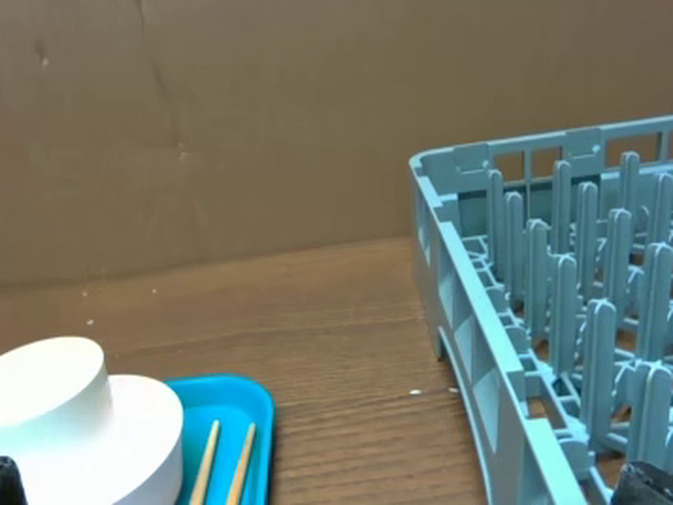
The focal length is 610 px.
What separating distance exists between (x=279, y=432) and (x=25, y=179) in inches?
15.61

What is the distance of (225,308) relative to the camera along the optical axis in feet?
1.80

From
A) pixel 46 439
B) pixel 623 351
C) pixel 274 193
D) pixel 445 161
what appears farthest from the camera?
pixel 274 193

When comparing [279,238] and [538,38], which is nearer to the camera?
[538,38]

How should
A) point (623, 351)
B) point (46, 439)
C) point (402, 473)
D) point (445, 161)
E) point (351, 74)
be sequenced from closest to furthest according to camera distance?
1. point (46, 439)
2. point (402, 473)
3. point (623, 351)
4. point (445, 161)
5. point (351, 74)

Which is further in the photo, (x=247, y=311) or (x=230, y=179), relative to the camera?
(x=230, y=179)

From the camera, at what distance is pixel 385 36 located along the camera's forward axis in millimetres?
553

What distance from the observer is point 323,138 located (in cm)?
59.0

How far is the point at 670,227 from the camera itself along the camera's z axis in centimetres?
44.9

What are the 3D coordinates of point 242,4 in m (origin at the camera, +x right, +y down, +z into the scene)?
(-0.083, -0.217, 0.538)

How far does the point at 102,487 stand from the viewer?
28.4 cm

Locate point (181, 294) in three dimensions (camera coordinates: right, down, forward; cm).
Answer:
(-15.0, 4.1, 58.4)

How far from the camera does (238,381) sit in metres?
0.41

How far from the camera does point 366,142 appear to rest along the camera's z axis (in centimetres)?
59.3

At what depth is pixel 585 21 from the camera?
0.55 metres

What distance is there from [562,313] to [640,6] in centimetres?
34.5

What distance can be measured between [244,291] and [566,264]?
1.031 feet

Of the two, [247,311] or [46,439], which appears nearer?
[46,439]

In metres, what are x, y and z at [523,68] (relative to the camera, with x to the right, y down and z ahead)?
(0.170, -0.168, 0.568)

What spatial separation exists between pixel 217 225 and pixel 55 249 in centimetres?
17.6

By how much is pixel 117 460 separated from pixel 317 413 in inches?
5.40

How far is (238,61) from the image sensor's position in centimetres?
55.8

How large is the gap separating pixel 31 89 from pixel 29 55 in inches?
1.21
